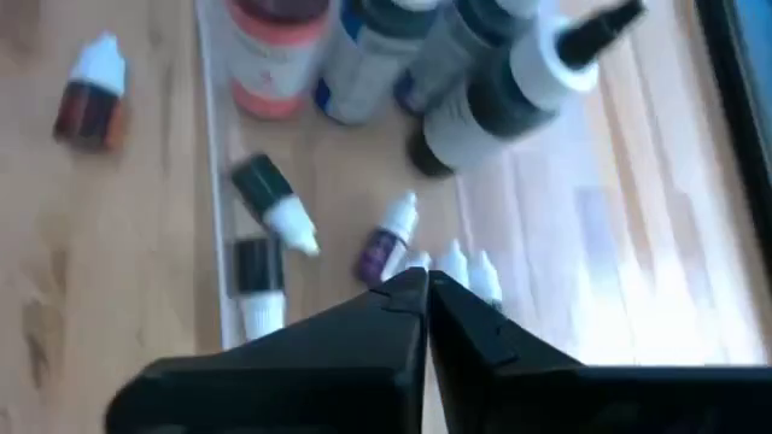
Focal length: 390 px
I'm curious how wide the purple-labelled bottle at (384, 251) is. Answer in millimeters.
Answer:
17 millimeters
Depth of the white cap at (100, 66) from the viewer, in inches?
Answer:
6.2 inches
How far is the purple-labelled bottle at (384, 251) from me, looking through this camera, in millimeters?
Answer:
183 millimeters
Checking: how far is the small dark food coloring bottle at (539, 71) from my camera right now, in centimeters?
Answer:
13.1 centimeters
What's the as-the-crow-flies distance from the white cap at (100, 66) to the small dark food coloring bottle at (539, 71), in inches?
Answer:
6.7 inches
